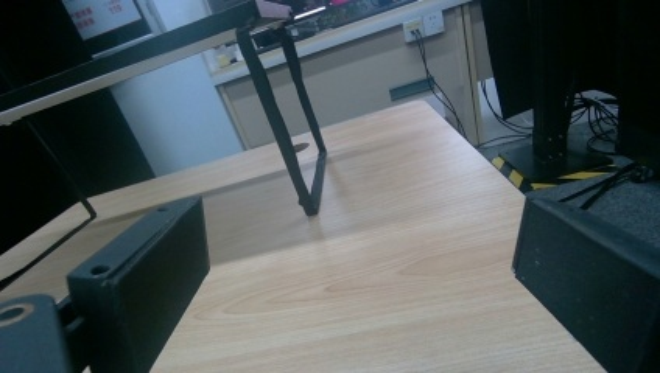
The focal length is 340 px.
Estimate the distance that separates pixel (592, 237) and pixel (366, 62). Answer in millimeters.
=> 1701
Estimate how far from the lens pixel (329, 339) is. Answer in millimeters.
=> 203
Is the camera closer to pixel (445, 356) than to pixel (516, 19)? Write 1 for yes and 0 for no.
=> 1
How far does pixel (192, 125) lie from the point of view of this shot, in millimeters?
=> 1817
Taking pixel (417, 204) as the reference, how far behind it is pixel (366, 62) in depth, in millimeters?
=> 1345
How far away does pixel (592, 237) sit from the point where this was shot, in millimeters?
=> 71
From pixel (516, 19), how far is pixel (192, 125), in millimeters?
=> 1569
